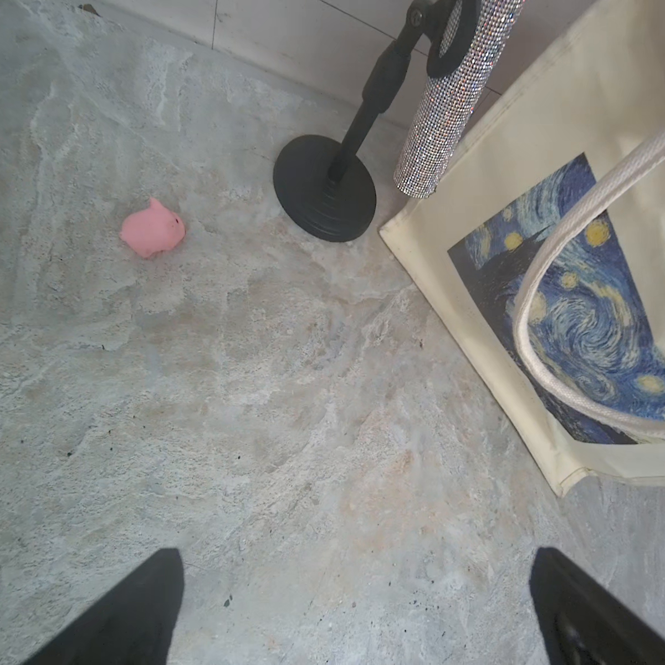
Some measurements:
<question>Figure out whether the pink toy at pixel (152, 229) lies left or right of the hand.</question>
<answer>left</answer>
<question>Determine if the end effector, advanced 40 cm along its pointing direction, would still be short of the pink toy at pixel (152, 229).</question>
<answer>no</answer>
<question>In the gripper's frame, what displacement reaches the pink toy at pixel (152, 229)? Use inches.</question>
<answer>6.3 in to the left / 1.4 in up / 9.1 in forward</answer>
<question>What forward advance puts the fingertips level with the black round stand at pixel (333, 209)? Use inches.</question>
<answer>13.1 in</answer>
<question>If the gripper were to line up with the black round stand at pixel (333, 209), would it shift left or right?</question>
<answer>left</answer>
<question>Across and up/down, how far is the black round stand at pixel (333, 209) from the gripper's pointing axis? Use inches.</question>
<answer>1.1 in to the left / 1.5 in up</answer>
